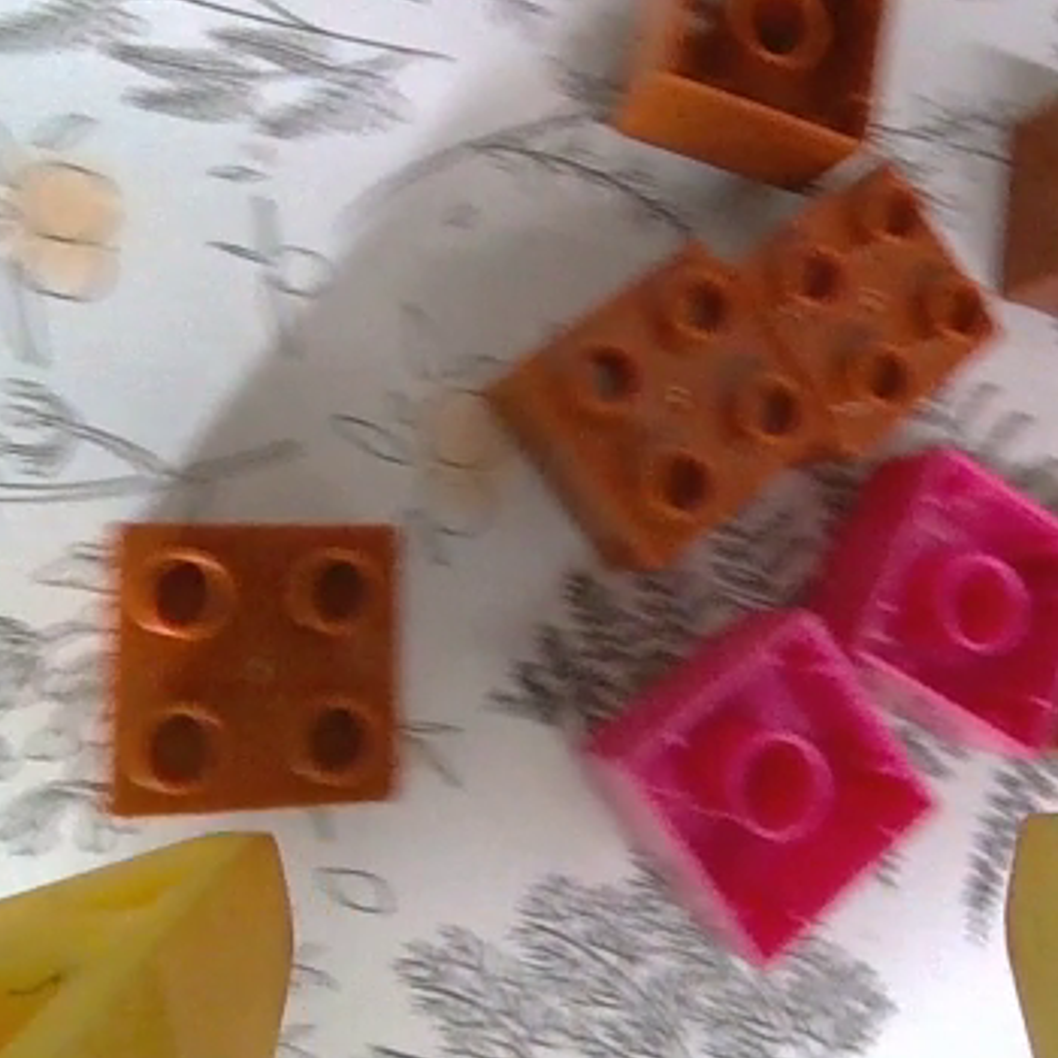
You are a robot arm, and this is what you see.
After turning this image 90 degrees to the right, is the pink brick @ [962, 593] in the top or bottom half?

bottom

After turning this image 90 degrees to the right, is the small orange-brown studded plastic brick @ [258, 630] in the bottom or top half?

top

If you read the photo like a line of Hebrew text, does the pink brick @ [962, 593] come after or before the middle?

before

